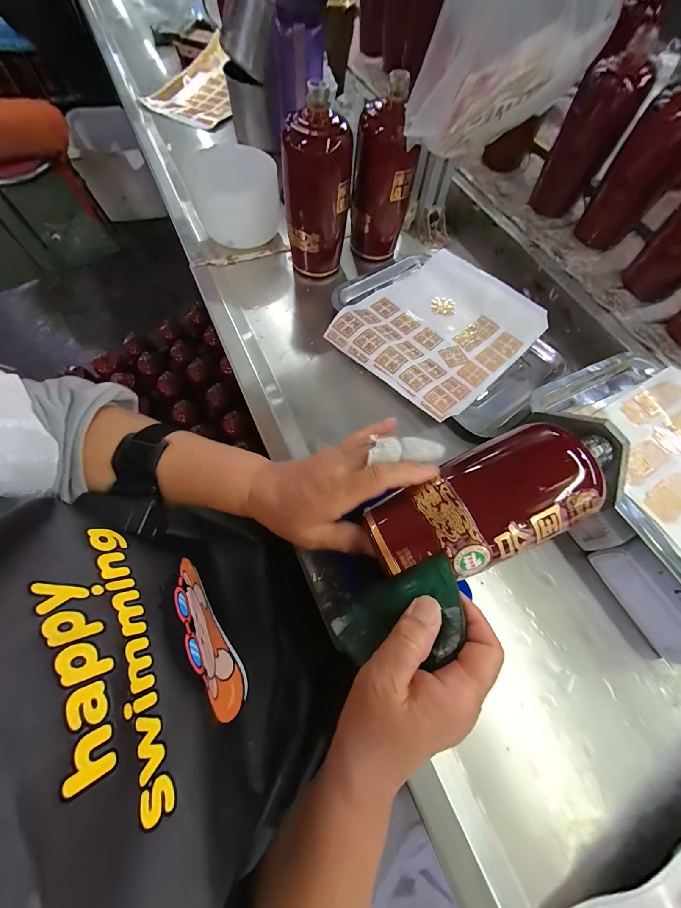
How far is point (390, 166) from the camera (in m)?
0.407
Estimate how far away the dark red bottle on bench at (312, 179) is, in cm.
41.9
